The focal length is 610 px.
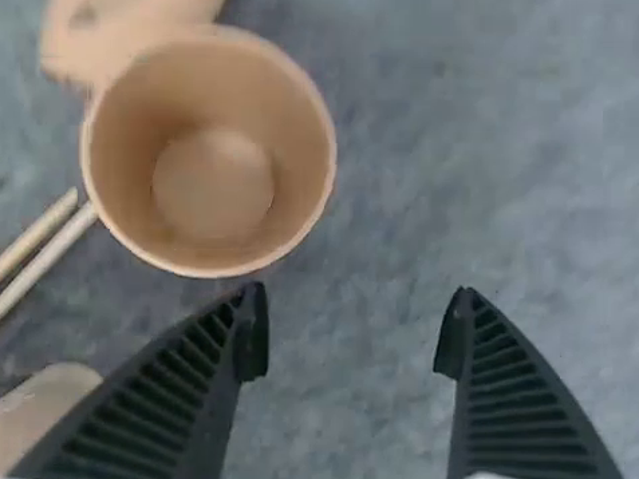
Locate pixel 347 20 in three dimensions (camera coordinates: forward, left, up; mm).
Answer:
(271, -13, 99)

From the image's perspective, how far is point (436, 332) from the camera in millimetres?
277

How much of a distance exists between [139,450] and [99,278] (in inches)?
7.09

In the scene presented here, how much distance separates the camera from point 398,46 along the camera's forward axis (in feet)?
0.90

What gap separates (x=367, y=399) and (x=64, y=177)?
0.530 feet

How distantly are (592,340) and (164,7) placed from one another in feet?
0.77

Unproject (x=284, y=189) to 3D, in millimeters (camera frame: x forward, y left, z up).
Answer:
(245, 14, 20)

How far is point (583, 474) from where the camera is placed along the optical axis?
8.6 cm

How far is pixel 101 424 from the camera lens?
0.09m

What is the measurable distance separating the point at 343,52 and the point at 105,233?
5.18 inches

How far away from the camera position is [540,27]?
0.937 feet

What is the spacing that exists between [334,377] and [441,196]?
94 mm

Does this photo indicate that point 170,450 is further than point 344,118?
No

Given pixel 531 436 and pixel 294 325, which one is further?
pixel 294 325

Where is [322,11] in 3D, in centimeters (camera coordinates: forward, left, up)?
(26.9, -0.1, 10.3)

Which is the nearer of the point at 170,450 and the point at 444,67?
the point at 170,450

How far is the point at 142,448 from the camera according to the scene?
3.46 inches

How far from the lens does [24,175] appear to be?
0.819 feet

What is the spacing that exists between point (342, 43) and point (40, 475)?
230 mm

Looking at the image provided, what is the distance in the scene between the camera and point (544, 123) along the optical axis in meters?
0.28

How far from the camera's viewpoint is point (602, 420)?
11.40 inches
